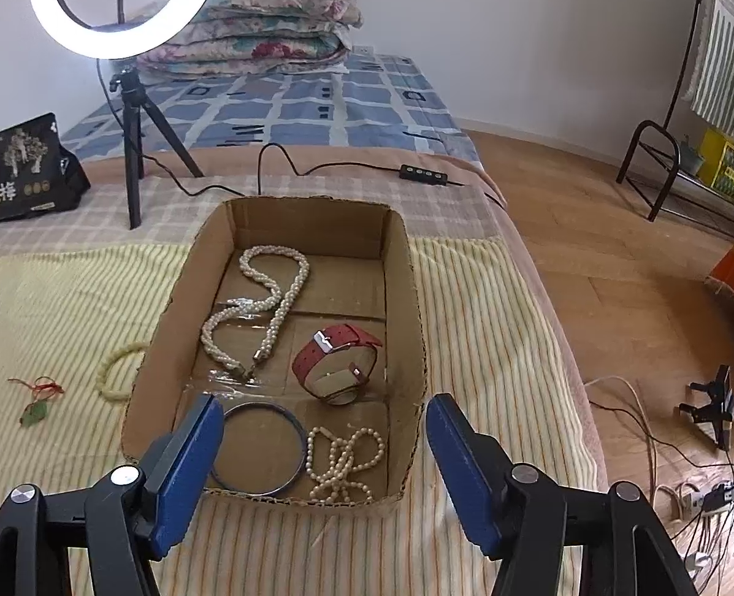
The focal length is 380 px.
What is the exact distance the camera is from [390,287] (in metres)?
0.332

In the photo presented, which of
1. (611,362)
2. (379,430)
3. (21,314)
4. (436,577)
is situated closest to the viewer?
(436,577)

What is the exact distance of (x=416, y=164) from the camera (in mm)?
555

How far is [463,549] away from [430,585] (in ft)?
0.110

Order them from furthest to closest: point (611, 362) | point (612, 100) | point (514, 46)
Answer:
point (612, 100)
point (514, 46)
point (611, 362)

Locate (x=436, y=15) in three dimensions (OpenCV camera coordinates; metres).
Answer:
(0.320, -1.149, 1.215)

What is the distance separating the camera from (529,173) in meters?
1.363

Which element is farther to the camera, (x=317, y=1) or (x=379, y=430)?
(x=317, y=1)

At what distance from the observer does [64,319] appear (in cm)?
28.6

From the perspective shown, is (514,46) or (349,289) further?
(514,46)

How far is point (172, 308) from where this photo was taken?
0.797 feet

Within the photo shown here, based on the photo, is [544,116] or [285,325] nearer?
[285,325]

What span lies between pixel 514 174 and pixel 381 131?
2.844 ft

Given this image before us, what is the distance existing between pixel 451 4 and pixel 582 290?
1.217 metres

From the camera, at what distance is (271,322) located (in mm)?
302

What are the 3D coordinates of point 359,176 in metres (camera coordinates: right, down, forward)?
(-0.009, -0.167, 0.505)

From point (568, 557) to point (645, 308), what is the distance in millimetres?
978

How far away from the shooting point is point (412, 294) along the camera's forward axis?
0.274m

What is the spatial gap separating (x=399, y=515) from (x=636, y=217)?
1.610 metres

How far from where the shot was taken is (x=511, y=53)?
131.3 centimetres

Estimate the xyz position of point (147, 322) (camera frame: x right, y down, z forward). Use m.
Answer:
(-0.196, 0.022, 0.298)

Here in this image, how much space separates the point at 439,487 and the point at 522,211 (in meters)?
1.089

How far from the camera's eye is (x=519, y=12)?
1.169 m
